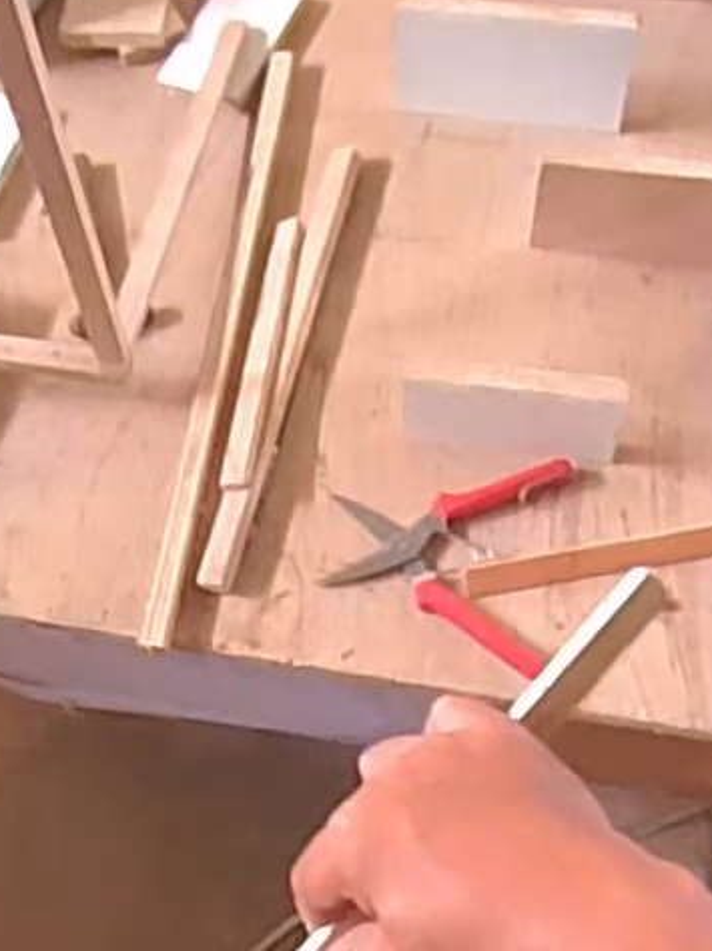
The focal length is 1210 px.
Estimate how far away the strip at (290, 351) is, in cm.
90.0
